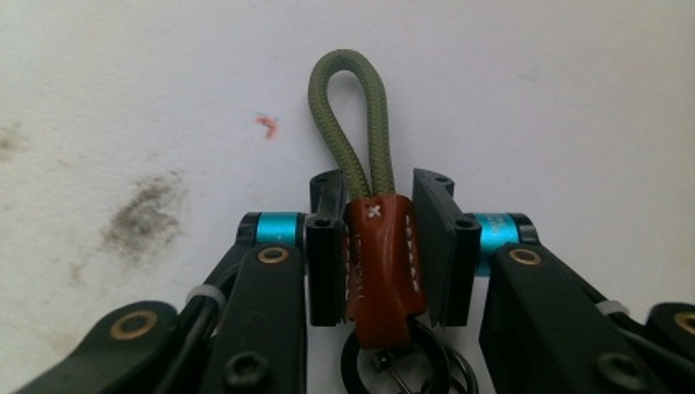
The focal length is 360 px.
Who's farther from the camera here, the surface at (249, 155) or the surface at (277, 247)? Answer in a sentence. It would be the surface at (249, 155).
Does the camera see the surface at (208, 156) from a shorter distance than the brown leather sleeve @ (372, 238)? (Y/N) N
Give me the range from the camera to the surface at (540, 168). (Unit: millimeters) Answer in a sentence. The camera is 123 mm from the surface at (540, 168).
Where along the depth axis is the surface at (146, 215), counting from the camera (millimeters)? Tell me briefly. About 123 mm.
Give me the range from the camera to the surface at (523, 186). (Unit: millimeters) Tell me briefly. Estimated at 121 mm.
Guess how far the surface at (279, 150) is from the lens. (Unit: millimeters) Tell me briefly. About 132 mm.
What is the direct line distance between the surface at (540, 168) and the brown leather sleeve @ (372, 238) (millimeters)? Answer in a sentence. I get 72 mm.
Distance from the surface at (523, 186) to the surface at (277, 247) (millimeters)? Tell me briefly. ~87 mm
